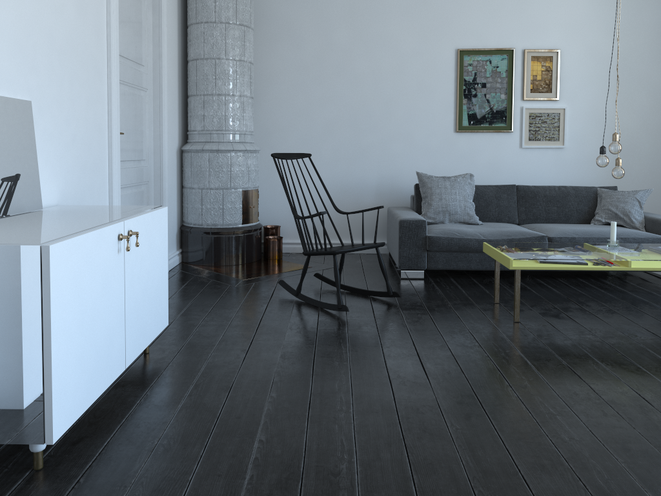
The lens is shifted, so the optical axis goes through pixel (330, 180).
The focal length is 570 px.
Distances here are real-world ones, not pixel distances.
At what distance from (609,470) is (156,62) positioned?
4.02 meters

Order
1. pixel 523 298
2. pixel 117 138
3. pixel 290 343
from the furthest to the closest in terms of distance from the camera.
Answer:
pixel 523 298
pixel 117 138
pixel 290 343

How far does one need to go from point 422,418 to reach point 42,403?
1.33 m

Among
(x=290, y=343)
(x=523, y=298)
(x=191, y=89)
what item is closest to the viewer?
(x=290, y=343)

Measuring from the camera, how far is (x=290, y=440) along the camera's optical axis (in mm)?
2005

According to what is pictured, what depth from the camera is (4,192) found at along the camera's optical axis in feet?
7.73

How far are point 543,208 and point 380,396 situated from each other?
3.40 m

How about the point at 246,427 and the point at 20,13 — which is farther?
the point at 20,13

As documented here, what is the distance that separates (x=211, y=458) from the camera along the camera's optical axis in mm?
1882

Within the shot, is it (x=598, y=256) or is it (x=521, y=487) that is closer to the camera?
(x=521, y=487)

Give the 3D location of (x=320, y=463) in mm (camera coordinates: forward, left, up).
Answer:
(1856, 33, -924)

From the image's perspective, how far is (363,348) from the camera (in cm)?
295

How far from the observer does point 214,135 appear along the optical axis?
16.5 feet

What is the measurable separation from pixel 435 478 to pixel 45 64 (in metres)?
2.48

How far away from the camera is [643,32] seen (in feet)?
18.2

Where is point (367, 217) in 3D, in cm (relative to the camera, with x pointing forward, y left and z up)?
(567, -37, -38)

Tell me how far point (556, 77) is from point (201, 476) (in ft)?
16.4

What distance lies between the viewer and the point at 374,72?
5.60 meters

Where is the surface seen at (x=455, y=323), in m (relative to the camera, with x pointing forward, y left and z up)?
(3.37, -0.74, -0.85)

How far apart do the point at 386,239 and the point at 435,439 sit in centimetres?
353

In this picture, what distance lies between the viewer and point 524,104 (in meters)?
5.60

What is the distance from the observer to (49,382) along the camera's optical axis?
1720 mm

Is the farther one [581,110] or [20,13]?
[581,110]
